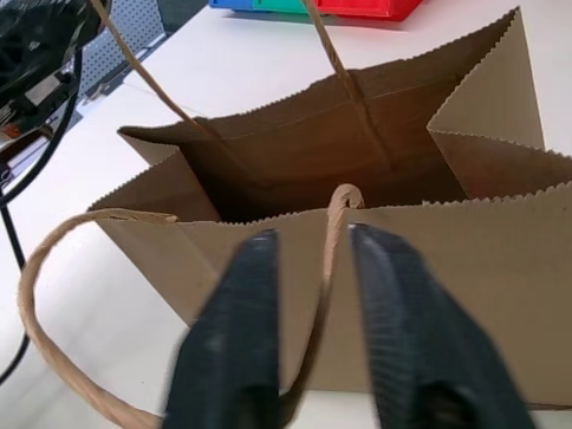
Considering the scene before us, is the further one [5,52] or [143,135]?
[143,135]

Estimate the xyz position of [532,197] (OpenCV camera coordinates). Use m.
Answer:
(0.062, -0.004, 0.120)

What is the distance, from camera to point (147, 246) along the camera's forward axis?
20.6 cm

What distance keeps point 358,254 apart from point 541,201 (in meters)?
0.06

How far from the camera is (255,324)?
69 mm

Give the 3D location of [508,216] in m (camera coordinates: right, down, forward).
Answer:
(0.059, 0.001, 0.126)

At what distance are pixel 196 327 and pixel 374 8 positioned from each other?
1.535ft

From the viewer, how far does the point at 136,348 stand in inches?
13.47

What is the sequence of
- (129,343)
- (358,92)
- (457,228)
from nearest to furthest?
1. (457,228)
2. (358,92)
3. (129,343)

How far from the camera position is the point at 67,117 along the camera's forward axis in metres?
0.24

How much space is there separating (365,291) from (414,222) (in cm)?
5.8

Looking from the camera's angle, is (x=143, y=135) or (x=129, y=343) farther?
(x=129, y=343)

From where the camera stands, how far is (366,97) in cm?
19.9

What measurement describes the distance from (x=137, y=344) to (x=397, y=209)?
0.888ft

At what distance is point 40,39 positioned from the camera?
18.0 cm

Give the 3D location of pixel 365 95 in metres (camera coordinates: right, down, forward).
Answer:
(0.034, -0.051, 0.199)

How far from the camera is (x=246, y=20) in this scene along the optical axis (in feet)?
2.21

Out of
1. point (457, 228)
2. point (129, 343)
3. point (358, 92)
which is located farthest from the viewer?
point (129, 343)

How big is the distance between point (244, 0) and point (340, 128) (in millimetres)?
491

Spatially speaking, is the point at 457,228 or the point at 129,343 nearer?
the point at 457,228

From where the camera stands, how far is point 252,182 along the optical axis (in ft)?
0.86

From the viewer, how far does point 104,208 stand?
207mm
